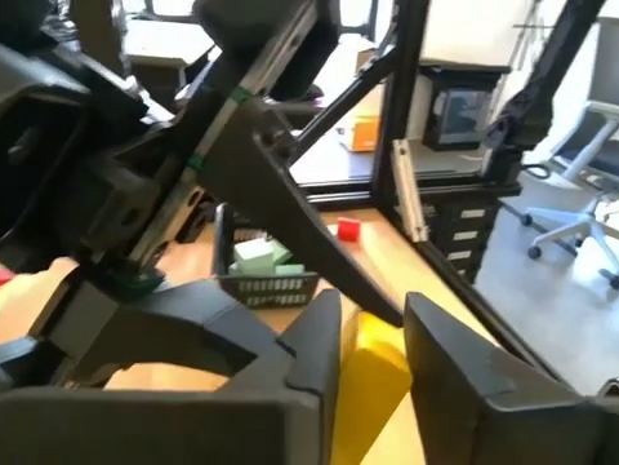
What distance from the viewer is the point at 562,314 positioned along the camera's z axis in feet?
5.050

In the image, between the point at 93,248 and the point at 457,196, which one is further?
the point at 457,196

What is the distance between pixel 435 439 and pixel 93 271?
0.116 metres

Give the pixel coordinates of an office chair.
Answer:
[604,194]

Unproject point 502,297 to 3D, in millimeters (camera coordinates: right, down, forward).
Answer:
(763, 257, 1599)

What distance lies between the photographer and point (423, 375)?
0.082 m

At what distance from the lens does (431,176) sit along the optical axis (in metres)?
0.661

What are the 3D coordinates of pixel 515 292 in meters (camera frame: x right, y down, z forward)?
(0.835, 0.243, 1.638)

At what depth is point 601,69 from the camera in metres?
1.738

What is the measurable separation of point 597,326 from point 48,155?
1.836 meters

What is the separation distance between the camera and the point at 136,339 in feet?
0.450

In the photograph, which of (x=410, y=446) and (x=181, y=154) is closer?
(x=181, y=154)

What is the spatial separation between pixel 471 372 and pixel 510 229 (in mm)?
2267

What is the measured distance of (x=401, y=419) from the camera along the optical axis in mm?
331

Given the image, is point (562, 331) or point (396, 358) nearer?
point (396, 358)

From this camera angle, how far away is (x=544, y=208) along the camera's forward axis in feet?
7.295

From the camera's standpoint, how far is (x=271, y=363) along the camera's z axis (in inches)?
2.63

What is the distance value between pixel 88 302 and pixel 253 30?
0.330 ft
